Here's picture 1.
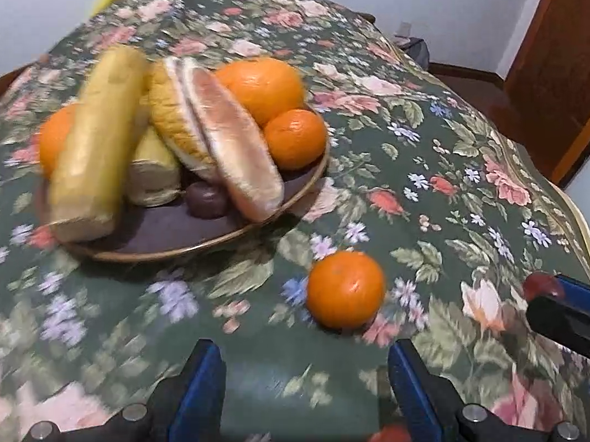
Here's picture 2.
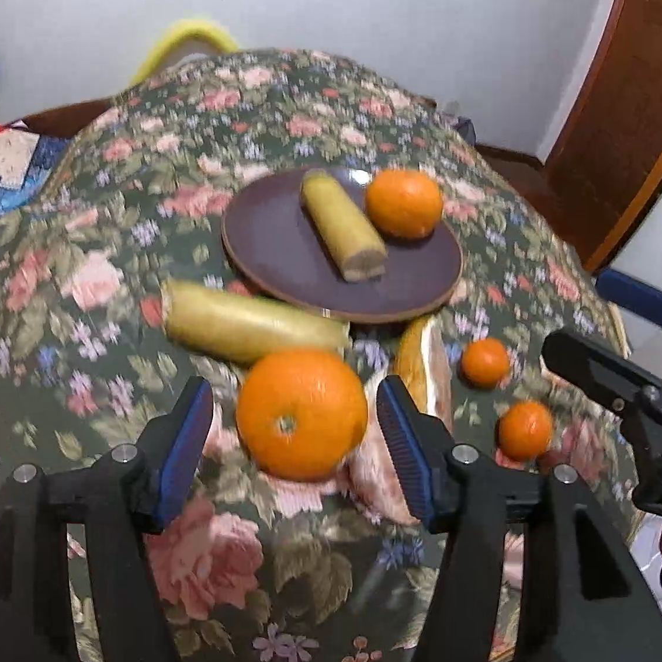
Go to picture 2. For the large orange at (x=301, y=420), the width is 6 centimeters.
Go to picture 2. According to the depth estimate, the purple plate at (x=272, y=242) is 27 centimeters from the camera.
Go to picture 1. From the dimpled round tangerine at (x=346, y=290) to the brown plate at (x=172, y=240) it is 8 centimeters.
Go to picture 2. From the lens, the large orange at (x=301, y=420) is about 14 centimeters away.
